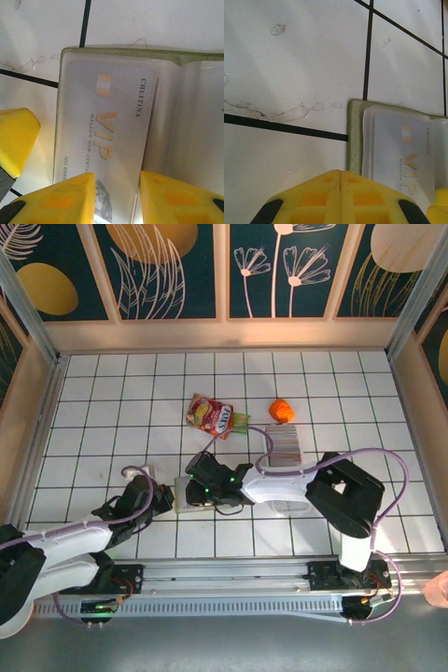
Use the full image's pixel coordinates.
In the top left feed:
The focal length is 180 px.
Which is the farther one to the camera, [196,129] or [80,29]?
[80,29]

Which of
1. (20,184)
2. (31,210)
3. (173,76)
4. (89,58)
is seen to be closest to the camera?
(31,210)

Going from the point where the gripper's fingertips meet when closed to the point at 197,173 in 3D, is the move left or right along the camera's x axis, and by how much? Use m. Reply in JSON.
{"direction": "right", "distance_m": 0.035}

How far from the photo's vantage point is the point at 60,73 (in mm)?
121

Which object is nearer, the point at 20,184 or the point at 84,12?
the point at 84,12

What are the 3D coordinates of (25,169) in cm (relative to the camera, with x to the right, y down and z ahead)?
(-7.1, 4.7, 15.0)

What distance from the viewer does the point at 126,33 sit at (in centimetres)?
10.0

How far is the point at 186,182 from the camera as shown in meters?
0.08

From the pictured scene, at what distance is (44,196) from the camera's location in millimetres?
68

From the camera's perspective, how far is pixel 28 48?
5.28 inches

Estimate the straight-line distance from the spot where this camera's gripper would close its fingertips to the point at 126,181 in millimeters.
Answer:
6

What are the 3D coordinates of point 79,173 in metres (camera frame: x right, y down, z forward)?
(-0.019, 0.036, 0.109)

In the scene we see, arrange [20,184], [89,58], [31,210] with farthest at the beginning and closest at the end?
1. [20,184]
2. [89,58]
3. [31,210]

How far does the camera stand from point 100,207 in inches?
4.11

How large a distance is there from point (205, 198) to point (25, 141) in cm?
9.8

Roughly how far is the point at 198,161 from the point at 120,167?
3.8cm

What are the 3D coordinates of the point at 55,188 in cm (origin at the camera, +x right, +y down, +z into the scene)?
(-2.2, 3.1, 7.3)

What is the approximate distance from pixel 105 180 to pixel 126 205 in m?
0.02

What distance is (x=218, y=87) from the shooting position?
73 millimetres

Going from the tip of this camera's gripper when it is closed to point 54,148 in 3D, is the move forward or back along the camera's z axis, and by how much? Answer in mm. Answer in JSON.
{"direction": "forward", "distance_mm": 38}

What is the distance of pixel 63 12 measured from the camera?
4.60 inches

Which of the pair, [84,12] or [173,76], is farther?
[84,12]

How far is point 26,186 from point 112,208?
0.285 ft

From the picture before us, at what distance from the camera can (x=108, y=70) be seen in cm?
9.4

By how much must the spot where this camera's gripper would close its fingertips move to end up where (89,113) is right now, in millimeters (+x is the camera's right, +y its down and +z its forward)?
(-15, -34, 9)
